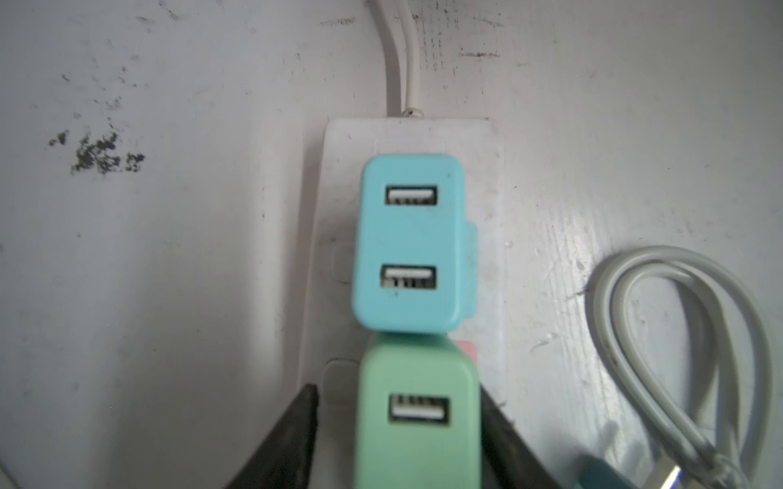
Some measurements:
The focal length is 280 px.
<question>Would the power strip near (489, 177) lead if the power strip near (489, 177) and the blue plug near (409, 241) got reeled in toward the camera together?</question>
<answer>No.</answer>
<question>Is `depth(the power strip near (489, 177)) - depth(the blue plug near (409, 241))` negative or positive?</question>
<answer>Positive.</answer>
